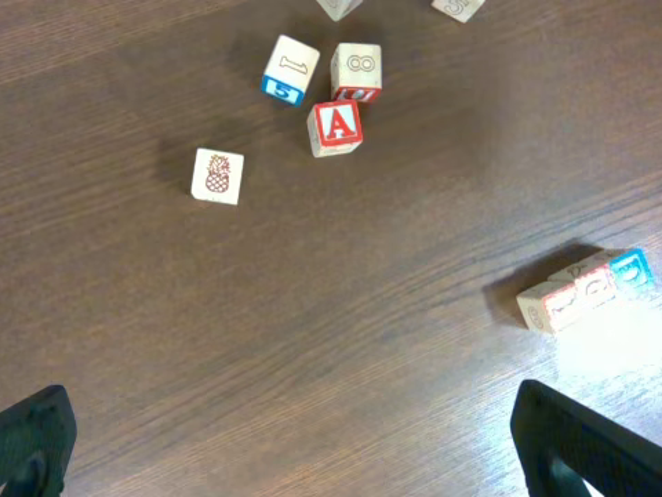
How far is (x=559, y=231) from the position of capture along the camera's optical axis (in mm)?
371

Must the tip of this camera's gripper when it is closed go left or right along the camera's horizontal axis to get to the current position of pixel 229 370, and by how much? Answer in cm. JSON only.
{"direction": "left", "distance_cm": 6.4}

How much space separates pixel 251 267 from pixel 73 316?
0.13 metres

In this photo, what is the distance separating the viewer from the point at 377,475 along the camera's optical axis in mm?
332

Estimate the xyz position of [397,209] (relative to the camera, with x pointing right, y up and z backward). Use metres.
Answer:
(0.050, 0.030, -0.343)

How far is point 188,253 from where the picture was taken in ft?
1.01

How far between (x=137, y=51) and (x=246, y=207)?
0.444ft

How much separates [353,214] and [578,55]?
0.769ft

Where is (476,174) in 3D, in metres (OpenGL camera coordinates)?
(0.113, 0.058, -0.358)

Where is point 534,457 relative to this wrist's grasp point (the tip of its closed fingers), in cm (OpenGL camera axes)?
(4.8, -0.8, 0.4)

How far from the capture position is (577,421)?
0.256ft

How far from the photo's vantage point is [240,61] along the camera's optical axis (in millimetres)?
323

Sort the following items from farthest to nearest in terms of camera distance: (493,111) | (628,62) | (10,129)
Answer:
1. (628,62)
2. (493,111)
3. (10,129)

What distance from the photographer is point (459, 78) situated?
359mm

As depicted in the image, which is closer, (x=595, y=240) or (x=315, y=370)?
(x=315, y=370)

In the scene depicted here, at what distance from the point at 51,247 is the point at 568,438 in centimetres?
31.5

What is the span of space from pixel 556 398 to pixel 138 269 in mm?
279

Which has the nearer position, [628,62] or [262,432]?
[262,432]

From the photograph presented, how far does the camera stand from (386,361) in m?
0.34

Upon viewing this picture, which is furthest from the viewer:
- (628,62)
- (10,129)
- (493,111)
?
(628,62)

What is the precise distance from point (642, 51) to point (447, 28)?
17.4 centimetres

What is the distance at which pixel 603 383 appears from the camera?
1.228ft

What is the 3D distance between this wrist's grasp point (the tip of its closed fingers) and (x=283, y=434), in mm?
245

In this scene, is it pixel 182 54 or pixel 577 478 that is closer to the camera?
pixel 577 478

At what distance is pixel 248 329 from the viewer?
1.036 ft

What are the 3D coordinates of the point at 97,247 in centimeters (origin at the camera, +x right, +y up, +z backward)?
(-16.1, 0.0, -29.7)

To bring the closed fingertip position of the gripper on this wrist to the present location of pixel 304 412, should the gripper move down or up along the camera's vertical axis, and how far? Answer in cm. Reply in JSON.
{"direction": "down", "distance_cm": 8.4}
